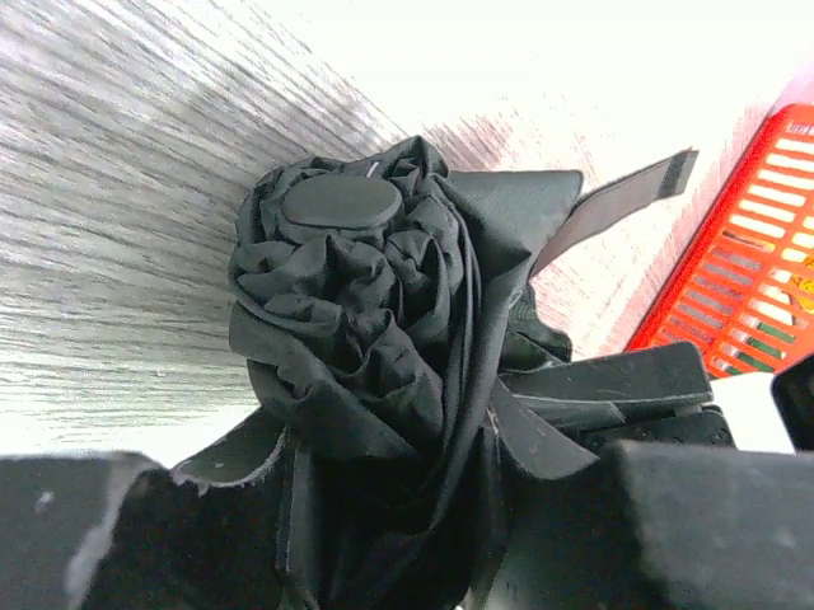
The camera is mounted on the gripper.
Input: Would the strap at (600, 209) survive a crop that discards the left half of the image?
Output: yes
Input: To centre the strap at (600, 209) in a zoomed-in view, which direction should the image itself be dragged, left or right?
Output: left
